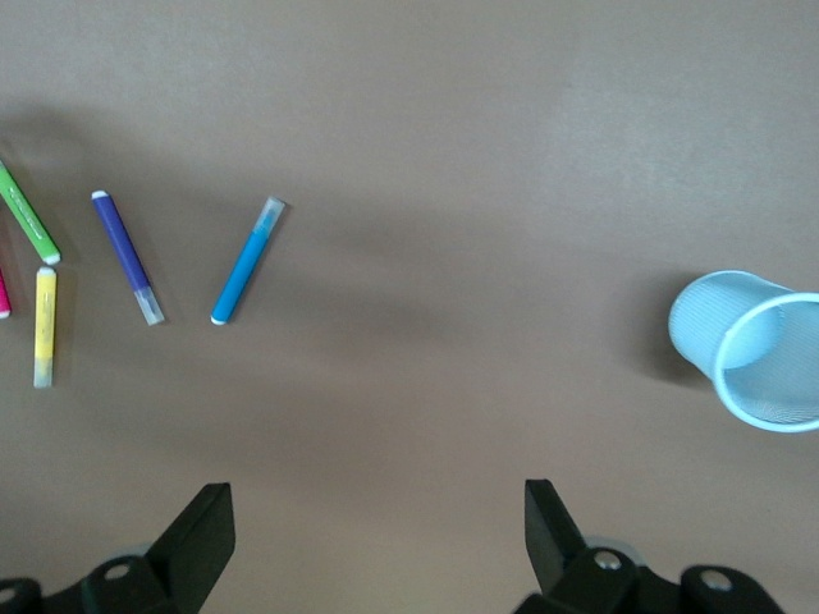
Question: Which way must the blue marker seen at column 251, row 252 move to reach the pale blue cup seen at column 769, row 389, left or right?
A. left
B. right
Answer: B

Question: In the camera frame, which vertical direction should the end effector take to move toward the blue marker seen at column 251, row 252: up or down?
A. down
B. up
Answer: B

Question: To bring the pale blue cup seen at column 769, row 389 over to the blue marker seen at column 251, row 252, does the robot need to move it down or up in the image?
A. down
B. up
Answer: B

Question: Would a 32 cm advance of the gripper push its fingertips past the spot where they're even with the pale blue cup seen at column 769, row 389?
A. No
B. Yes
Answer: B

